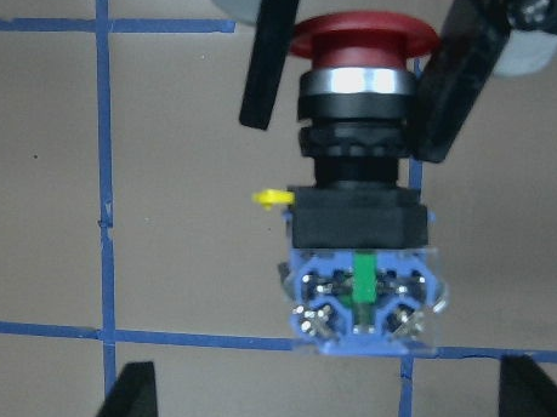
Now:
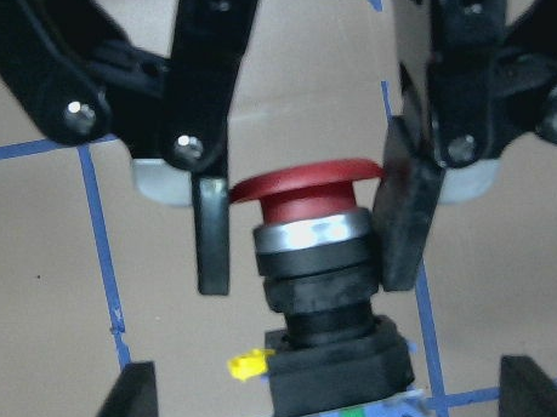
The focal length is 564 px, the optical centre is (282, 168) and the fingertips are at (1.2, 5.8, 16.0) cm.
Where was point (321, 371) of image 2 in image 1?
[344, 211]
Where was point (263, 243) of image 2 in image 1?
[310, 85]
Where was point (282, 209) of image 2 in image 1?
[335, 54]
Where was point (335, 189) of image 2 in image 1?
[391, 46]
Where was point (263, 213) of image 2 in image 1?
[314, 62]
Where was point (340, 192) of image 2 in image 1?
[394, 50]
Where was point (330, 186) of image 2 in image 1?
[388, 38]
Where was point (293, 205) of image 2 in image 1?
[347, 52]
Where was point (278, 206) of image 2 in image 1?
[332, 52]
